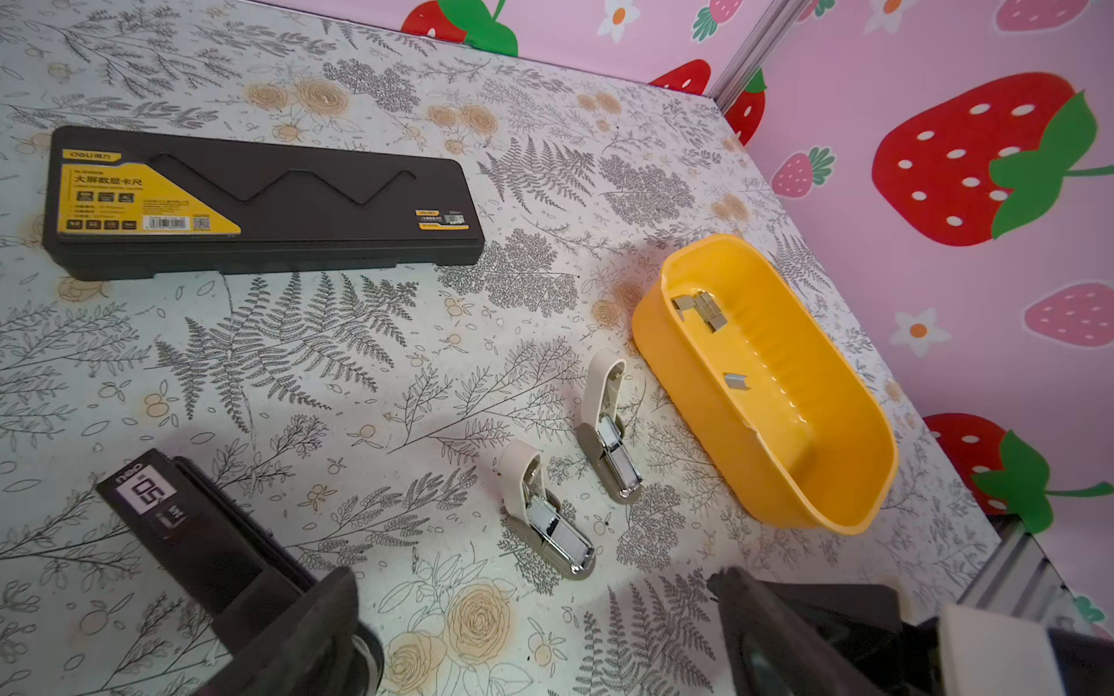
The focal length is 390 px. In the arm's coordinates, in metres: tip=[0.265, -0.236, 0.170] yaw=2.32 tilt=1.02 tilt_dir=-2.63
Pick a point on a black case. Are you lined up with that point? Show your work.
Black case: pixel (319, 206)
Going straight down, the gripper lands at: (436, 595)
Error right in the image ≈ -0.114 m
Error up in the image ≈ 0.223 m
Image right, in the arm's axes = (cos(yaw), sin(yaw)) = (cos(2.32), sin(2.32)) = (-0.681, 0.732)
Image up, in the arm's axes = (-sin(yaw), cos(yaw)) = (-0.732, -0.681)
Move = error right × image right + error up × image up = -0.114 × (-0.681, 0.732) + 0.223 × (-0.732, -0.681) = (-0.086, -0.235) m
New position = tip + move = (0.265, -0.236) + (-0.086, -0.235) = (0.179, -0.471) m
Length of the move = √((-0.086)² + (-0.235)²) = 0.250 m
Lined up (within 0.02 m)? 0.250 ≥ 0.02, so no
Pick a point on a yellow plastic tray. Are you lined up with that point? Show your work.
Yellow plastic tray: pixel (795, 438)
Going straight down, the gripper lands at: (436, 595)
Error right in the image ≈ 0.338 m
Error up in the image ≈ 0.127 m
Image right, in the arm's axes = (cos(yaw), sin(yaw)) = (cos(2.32), sin(2.32)) = (-0.681, 0.732)
Image up, in the arm's axes = (-sin(yaw), cos(yaw)) = (-0.732, -0.681)
Move = error right × image right + error up × image up = 0.338 × (-0.681, 0.732) + 0.127 × (-0.732, -0.681) = (-0.323, 0.161) m
New position = tip + move = (0.265, -0.236) + (-0.323, 0.161) = (-0.058, -0.075) m
Length of the move = √((-0.323)² + 0.161²) = 0.361 m
Lined up (within 0.02 m)? 0.361 ≥ 0.02, so no
